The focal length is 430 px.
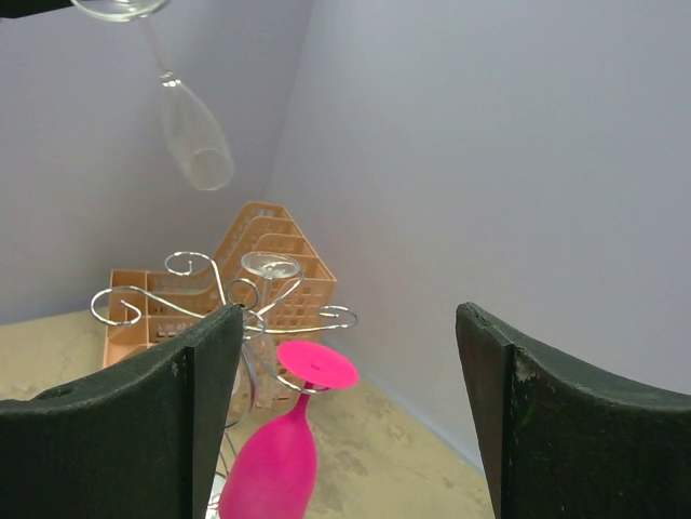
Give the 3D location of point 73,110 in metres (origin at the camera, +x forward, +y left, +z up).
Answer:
(0.718, 0.478, 0.265)

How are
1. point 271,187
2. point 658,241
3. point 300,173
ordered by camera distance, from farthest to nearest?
point 271,187, point 300,173, point 658,241

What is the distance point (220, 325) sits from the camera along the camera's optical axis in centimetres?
12.4

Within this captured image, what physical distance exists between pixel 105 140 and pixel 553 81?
775mm

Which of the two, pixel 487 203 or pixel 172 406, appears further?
pixel 487 203

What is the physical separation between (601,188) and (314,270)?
46.8 centimetres

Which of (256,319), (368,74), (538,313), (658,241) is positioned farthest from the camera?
(368,74)

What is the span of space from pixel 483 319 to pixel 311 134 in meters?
0.924

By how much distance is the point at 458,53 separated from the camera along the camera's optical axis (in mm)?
733

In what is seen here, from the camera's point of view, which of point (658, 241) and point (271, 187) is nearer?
point (658, 241)

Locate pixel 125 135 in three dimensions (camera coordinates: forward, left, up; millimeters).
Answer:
(794, 429, 245)

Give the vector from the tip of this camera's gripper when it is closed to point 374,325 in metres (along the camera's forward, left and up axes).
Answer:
(0.778, -0.048, -0.116)

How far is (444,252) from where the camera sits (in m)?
0.799

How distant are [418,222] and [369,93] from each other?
0.284 m

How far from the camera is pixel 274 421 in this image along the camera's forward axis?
0.389 meters

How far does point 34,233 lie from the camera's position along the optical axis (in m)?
0.756

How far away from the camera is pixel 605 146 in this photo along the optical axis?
1.998 ft

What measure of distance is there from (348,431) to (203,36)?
799mm

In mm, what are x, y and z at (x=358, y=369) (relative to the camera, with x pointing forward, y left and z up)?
(955, -14, -233)

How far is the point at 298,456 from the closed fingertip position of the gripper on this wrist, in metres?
0.280

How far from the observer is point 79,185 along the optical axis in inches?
30.52

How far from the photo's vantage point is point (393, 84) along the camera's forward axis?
32.43 inches

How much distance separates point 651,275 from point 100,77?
0.933 m

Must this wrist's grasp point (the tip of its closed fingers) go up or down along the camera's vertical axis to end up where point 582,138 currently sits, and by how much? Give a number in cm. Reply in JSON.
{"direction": "up", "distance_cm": 20.4}

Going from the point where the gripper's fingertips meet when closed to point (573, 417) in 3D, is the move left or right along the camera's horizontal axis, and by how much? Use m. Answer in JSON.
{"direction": "right", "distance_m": 0.038}

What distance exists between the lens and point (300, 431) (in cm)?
38.4

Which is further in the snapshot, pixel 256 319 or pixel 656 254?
pixel 656 254
